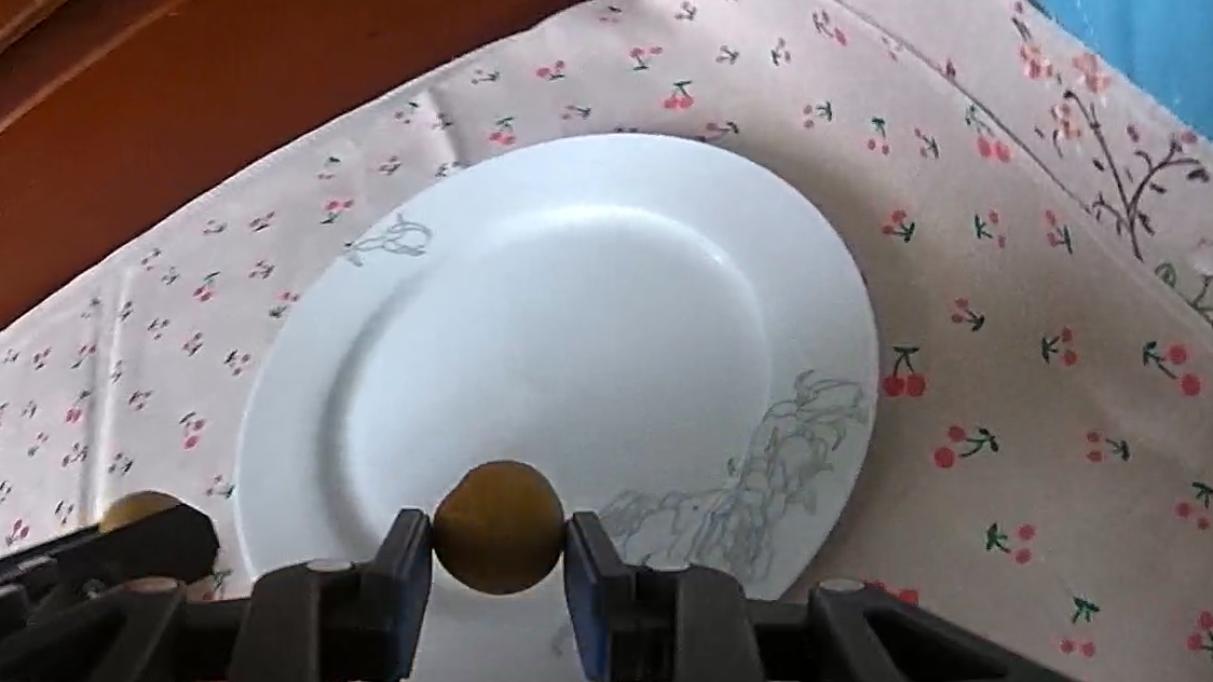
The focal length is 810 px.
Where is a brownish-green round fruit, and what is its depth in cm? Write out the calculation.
Location: (501, 519)
Endpoints: (454, 576), (549, 481)
Span in the image = √((549 − 454)² + (576 − 481)²) = 134 px
Physical span ≈ 2.4 cm
Depth = focal length × physical span / span in the image = 810 × 2.4 / 134 = 14.5 cm
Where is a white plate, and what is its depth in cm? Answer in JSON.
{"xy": [639, 319], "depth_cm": 24.2}
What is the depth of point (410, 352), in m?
0.27
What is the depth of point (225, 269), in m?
0.36
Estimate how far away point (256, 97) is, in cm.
37.0
